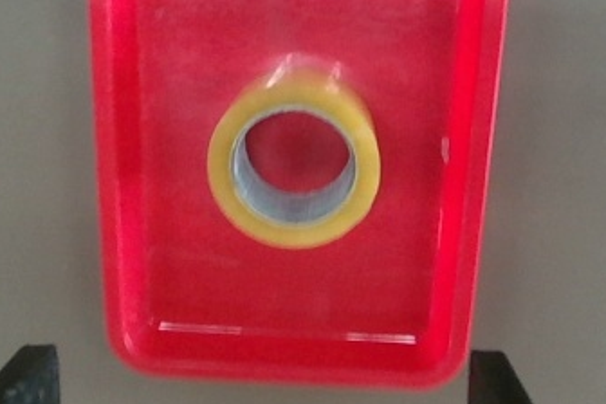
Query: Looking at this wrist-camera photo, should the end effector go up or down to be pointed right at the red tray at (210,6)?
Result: up
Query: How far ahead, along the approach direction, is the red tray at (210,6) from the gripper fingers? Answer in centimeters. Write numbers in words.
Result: thirty-two centimetres
